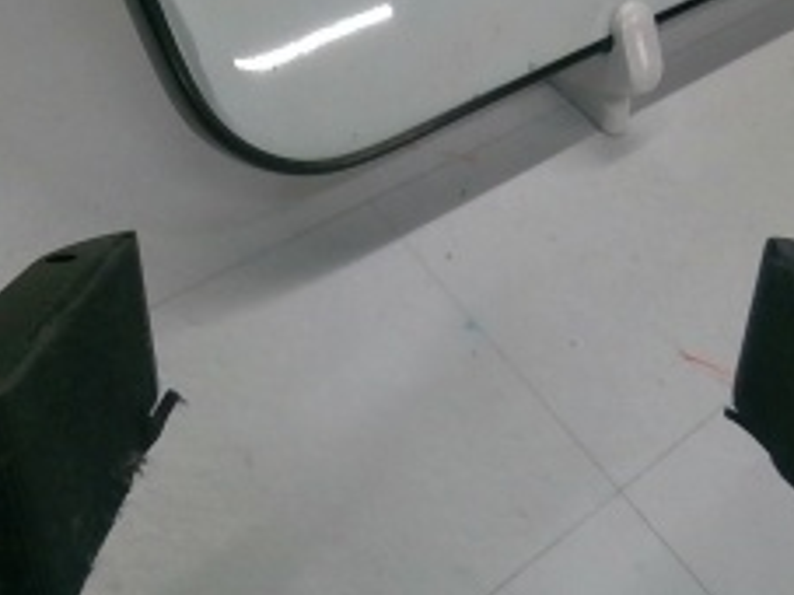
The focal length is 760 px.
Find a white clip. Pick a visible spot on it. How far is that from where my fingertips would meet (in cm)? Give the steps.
Where the fingertips would meet: at (436, 317), depth ≈ 10.8 cm
White clip: at (620, 75), depth ≈ 20.0 cm
Forward = object depth − fingertip depth = 20.0 − 10.8 = 9.2 cm
Right of the fingertips ≈ 5.3 cm
Down from the fingertips ≈ -6.8 cm
Total distance = √(forward² + right² + down²) = √(9.2² + 5.3² + (-6.8)²) = 12.6 cm
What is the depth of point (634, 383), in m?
0.18
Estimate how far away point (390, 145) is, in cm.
17.0
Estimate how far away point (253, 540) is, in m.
0.15
